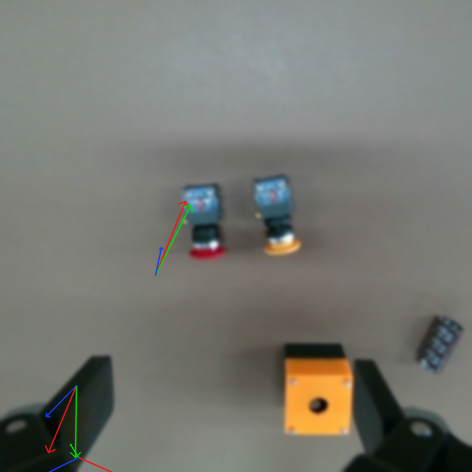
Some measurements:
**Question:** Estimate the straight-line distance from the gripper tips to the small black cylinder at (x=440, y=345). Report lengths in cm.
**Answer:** about 38.9 centimetres

